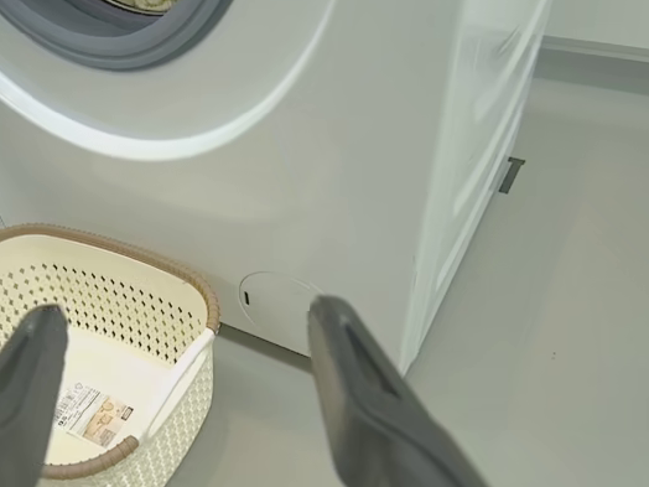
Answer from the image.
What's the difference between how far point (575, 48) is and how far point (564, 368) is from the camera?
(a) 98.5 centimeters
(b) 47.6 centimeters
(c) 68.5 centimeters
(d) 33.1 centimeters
d
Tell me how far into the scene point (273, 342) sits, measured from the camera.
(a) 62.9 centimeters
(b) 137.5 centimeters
a
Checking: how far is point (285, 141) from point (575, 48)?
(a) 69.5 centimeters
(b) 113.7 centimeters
a
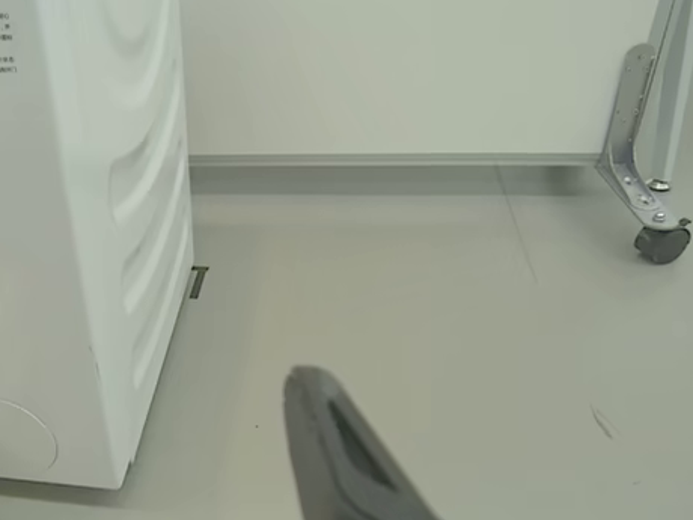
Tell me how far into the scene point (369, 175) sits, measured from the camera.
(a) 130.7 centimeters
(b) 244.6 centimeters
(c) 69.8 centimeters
a
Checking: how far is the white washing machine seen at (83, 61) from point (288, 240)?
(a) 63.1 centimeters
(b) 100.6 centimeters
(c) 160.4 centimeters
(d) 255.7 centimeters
a
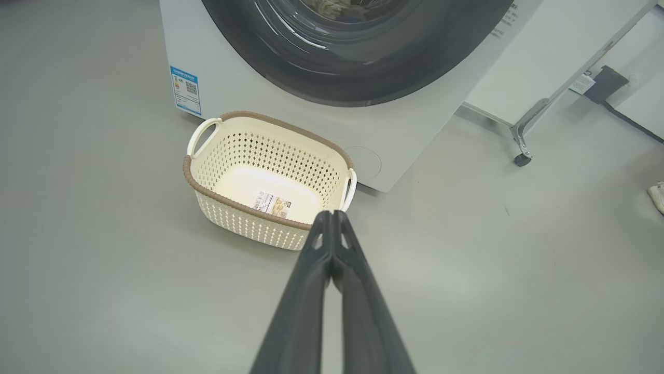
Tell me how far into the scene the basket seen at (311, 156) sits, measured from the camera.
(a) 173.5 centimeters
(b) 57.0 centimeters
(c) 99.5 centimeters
b
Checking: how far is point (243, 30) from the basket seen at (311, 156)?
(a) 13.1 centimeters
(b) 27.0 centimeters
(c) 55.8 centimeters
b
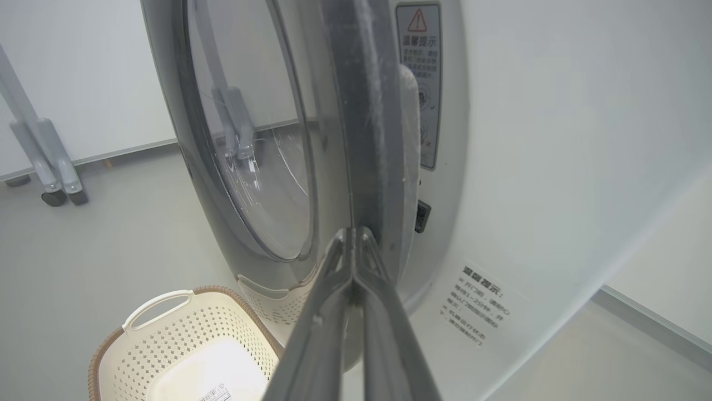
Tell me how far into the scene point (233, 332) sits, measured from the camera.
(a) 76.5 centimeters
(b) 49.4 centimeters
b
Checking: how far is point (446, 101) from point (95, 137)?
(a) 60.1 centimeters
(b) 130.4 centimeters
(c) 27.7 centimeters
b
